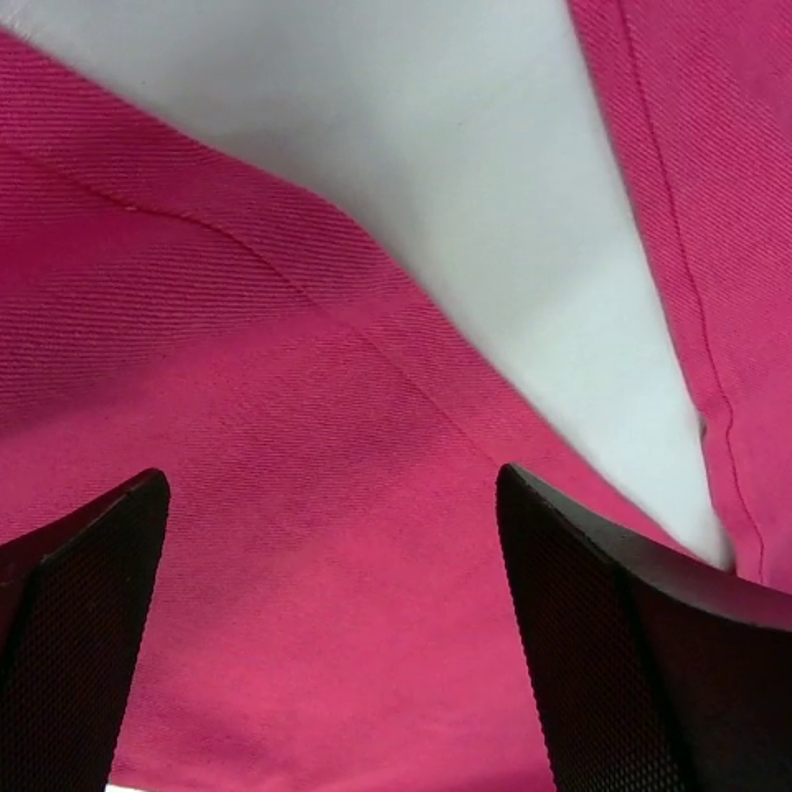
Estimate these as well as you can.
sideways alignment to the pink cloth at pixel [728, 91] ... right by 0.122 m
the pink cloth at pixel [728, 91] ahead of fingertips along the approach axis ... 0.114 m
